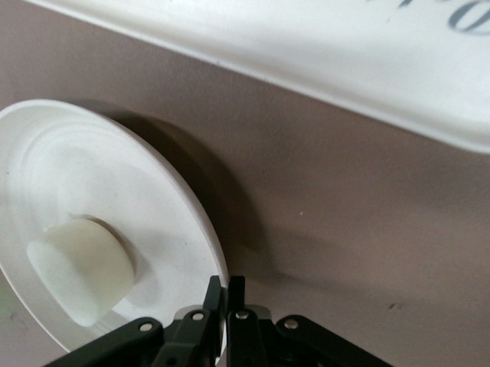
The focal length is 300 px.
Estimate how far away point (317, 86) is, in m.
0.12
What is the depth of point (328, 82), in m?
0.12
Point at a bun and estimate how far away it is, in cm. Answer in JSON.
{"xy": [77, 271], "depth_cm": 16.6}
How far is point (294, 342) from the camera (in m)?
0.10
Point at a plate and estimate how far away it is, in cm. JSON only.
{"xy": [115, 169], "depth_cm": 16.8}
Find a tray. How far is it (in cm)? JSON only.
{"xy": [321, 46], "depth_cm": 12.0}
